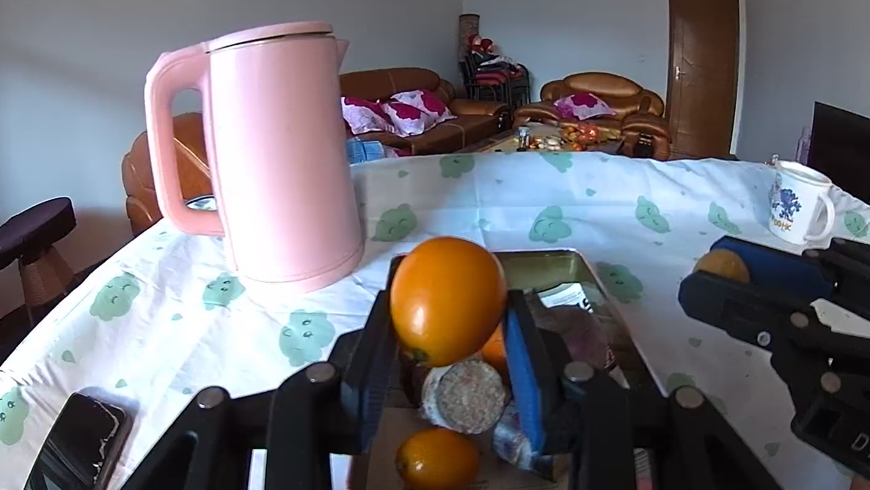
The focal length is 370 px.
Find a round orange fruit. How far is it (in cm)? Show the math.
Position in the image: (448, 295)
Edges: (420, 361), (470, 241)
Span in the image = √((470 - 420)² + (361 - 241)²) = 130 px
Real span ≈ 3.8 cm
Depth = focal length × real span / span in the image = 370 × 3.8 / 130 = 10.8 cm
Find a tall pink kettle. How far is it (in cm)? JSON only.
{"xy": [285, 217], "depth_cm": 29.1}
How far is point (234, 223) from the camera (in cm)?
28.6
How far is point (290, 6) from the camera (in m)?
2.37
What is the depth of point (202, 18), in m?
1.80
